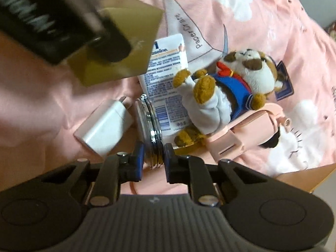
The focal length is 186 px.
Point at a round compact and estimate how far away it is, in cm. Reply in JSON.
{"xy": [149, 127], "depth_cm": 14.2}
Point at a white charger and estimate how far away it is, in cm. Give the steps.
Pixel: (106, 128)
Endpoints: (94, 110), (123, 136)
Apparent size = √((123 − 94)² + (136 − 110)²) = 39 px
Real size ≈ 4.0 cm
Distance = focal length × real size ÷ apparent size = 186 × 4.0 ÷ 39 = 19.1 cm
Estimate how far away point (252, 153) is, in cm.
23.9
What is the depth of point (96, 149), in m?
0.173
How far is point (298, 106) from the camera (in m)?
0.256
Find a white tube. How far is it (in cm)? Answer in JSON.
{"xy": [165, 85], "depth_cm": 19.1}
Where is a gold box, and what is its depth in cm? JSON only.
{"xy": [140, 26], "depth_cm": 12.6}
